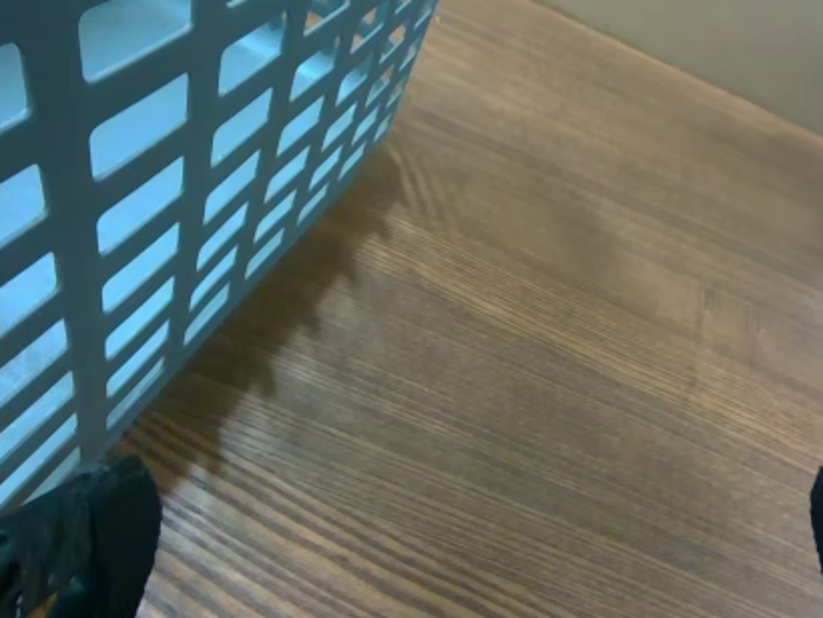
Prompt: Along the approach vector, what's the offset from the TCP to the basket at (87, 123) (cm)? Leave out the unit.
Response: 3.7

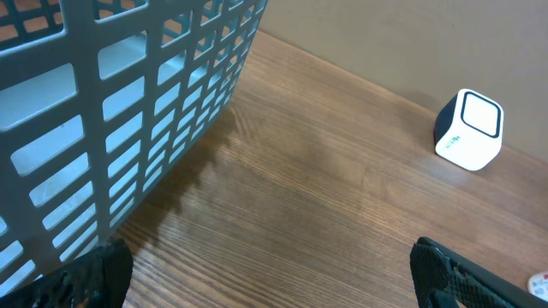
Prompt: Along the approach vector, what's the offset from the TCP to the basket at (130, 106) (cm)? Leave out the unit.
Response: 5.8

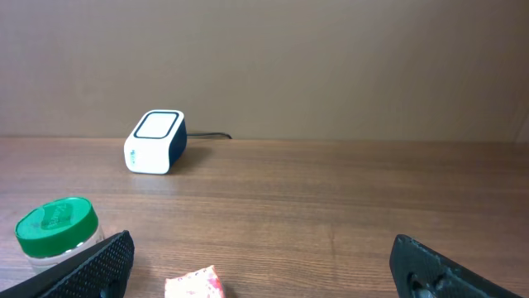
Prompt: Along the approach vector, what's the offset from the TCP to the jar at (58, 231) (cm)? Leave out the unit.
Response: 12.2

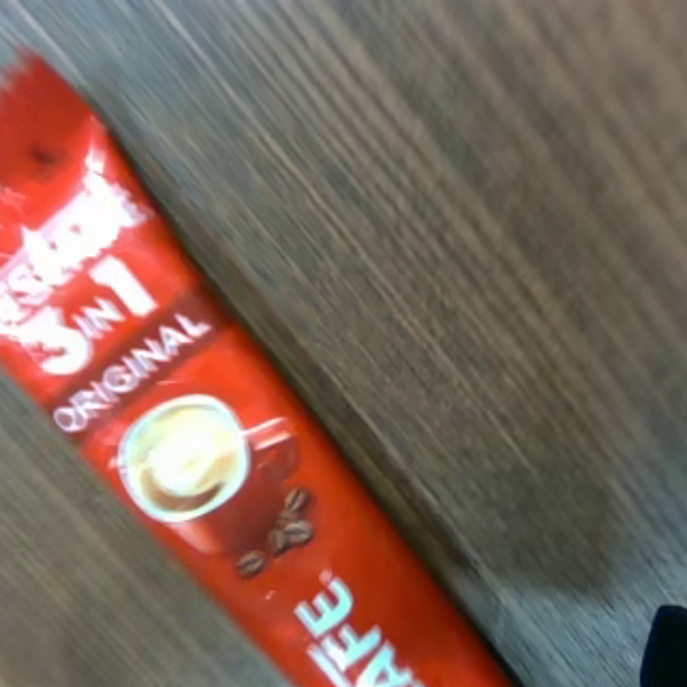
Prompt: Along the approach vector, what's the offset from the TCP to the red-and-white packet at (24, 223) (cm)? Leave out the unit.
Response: 2.6

